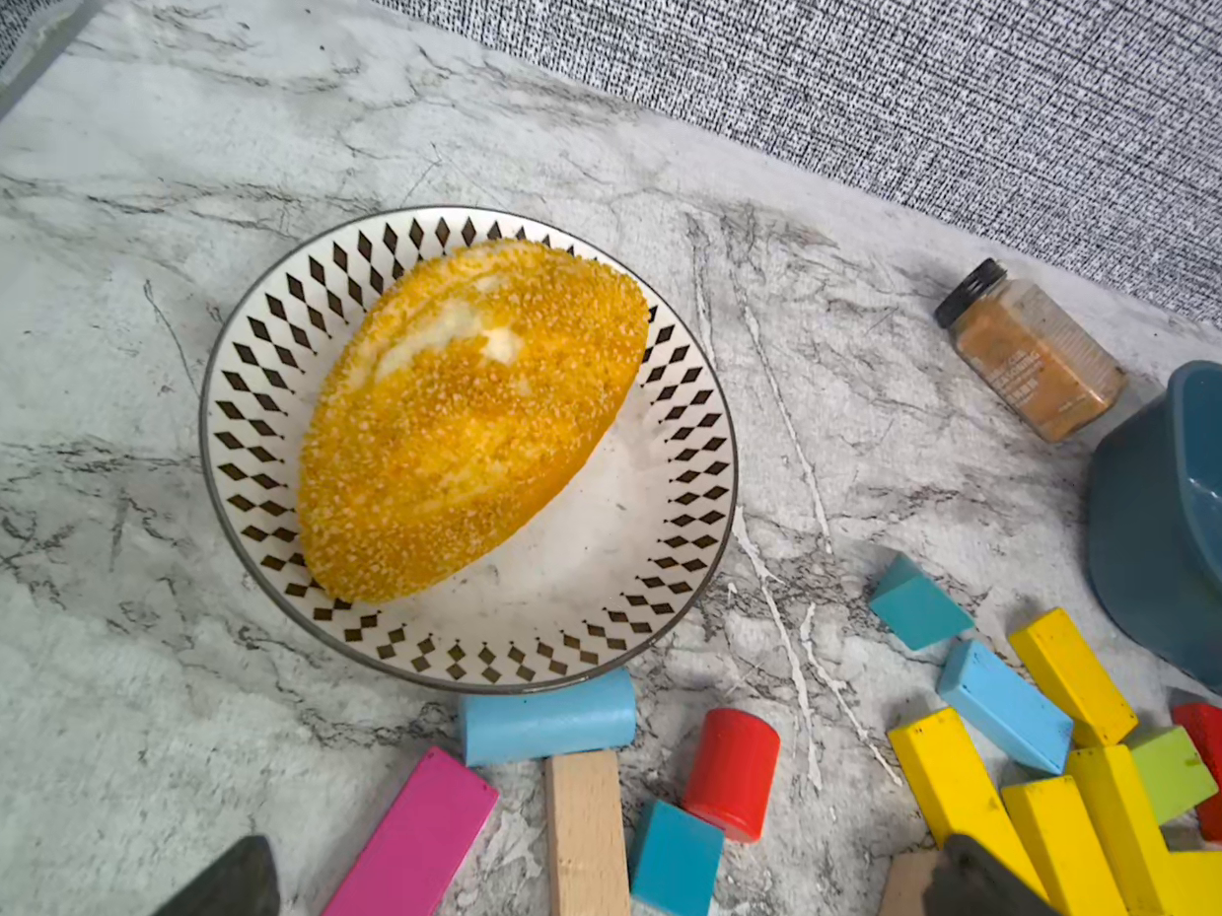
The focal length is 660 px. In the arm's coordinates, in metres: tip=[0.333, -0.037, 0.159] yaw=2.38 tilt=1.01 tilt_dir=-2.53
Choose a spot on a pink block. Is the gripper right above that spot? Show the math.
Pink block: pixel (405, 862)
Going straight down, the gripper lands at: (463, 877)
Offset right in the picture ≈ -0.020 m
Offset up in the picture ≈ 0.004 m
Picture right, in the arm's axes = (cos(yaw), sin(yaw)) = (cos(2.38), sin(2.38)) = (-0.724, 0.690)
Picture up, in the arm's axes = (-sin(yaw), cos(yaw)) = (-0.690, -0.724)
Move = offset right · picture right + offset up · picture up = -0.020 · (-0.724, 0.690) + 0.004 · (-0.690, -0.724) = (0.012, -0.017) m
New position = tip + move = (0.333, -0.037) + (0.012, -0.017) = (0.345, -0.054) m
Distance to move = √(0.012² + (-0.017)²) = 0.021 m
Lined up (within 0.02 m)? 0.021 ≥ 0.02, so no
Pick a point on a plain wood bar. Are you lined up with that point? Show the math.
Plain wood bar: pixel (588, 882)
Going straight down, the gripper lands at: (463, 877)
Offset right in the picture ≈ 0.039 m
Offset up in the picture ≈ -0.002 m
Picture right, in the arm's axes = (cos(yaw), sin(yaw)) = (cos(2.38), sin(2.38)) = (-0.724, 0.690)
Picture up, in the arm's axes = (-sin(yaw), cos(yaw)) = (-0.690, -0.724)
Move = offset right · picture right + offset up · picture up = 0.039 · (-0.724, 0.690) + (-0.002) · (-0.690, -0.724) = (-0.027, 0.028) m
New position = tip + move = (0.333, -0.037) + (-0.027, 0.028) = (0.306, -0.009) m
Distance to move = √((-0.027)² + 0.028²) = 0.039 m
Lined up (within 0.02 m)? 0.039 ≥ 0.02, so no
